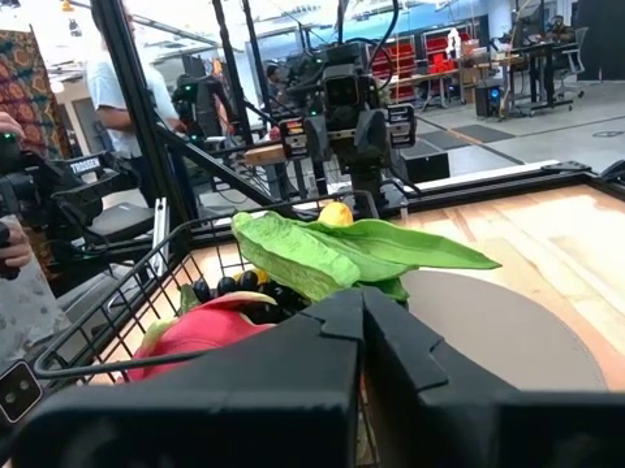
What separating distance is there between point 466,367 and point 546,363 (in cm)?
31.0

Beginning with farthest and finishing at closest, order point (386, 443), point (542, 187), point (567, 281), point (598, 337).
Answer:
point (542, 187)
point (567, 281)
point (598, 337)
point (386, 443)

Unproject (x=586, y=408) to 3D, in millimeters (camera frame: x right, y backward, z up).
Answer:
(23, -34, -15)

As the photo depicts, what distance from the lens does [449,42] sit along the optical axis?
4970 millimetres

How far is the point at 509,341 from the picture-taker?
0.35 metres

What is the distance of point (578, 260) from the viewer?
0.48m

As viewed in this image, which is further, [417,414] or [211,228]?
[211,228]

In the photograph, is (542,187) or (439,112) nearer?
(542,187)

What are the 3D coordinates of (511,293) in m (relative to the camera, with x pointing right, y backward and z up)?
(0.208, -0.433, -0.062)

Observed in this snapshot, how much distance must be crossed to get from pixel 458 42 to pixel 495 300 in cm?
533.5

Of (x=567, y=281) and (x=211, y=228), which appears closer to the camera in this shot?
(x=567, y=281)

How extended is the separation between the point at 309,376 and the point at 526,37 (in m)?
5.85

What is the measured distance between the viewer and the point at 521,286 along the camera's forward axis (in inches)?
17.64

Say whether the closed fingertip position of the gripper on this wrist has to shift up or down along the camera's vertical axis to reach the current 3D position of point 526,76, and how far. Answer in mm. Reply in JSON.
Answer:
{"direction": "up", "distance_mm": 1899}

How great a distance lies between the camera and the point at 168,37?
3.71 meters

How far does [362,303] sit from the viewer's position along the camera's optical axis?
3.71 inches

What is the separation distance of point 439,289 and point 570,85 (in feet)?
19.50

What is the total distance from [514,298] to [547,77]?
5425mm

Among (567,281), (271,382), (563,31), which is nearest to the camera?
(271,382)

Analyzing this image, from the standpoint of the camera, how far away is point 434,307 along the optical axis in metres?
0.43

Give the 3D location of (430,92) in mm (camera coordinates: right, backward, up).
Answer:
(1483, -5243, 1776)

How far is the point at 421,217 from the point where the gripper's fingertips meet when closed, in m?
0.63

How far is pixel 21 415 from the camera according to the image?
0.39 m

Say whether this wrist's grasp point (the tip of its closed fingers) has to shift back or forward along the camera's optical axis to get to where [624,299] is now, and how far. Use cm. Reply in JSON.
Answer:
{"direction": "forward", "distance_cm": 27.9}

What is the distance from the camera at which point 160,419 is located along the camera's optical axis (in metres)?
0.04

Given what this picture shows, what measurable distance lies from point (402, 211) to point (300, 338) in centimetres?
69.5

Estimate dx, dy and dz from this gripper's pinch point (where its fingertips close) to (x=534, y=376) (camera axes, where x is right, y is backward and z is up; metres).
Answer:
(0.153, -0.200, -0.088)
